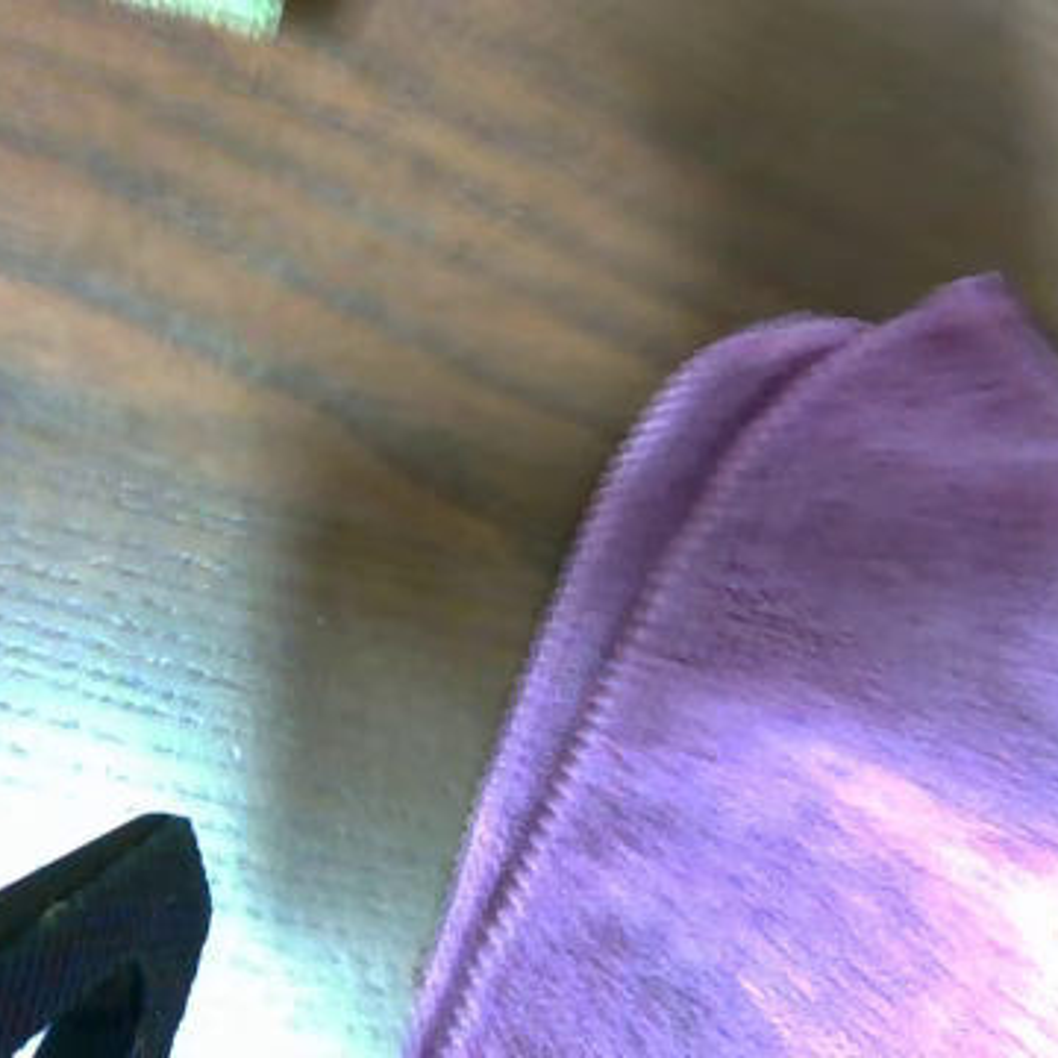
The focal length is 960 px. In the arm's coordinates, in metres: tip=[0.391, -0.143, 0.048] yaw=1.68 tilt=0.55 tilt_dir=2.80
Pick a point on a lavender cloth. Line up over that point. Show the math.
Lavender cloth: at (953, 621)
Where the gripper would land: (533, 759)
Error right in the picture ≈ 0.071 m
Error up in the picture ≈ 0.021 m
Picture right, in the arm's axes = (cos(yaw), sin(yaw)) = (cos(1.68), sin(1.68)) = (-0.109, 0.994)
Picture up, in the arm's axes = (-sin(yaw), cos(yaw)) = (-0.994, -0.109)
Move = error right · picture right + error up · picture up = 0.071 · (-0.109, 0.994) + 0.021 · (-0.994, -0.109) = (-0.029, 0.068) m
New position = tip + move = (0.391, -0.143) + (-0.029, 0.068) = (0.362, -0.075) m
Distance to move = √((-0.029)² + 0.068²) = 0.074 m
Lined up already (within 0.02 m)? 0.074 ≥ 0.02, so no
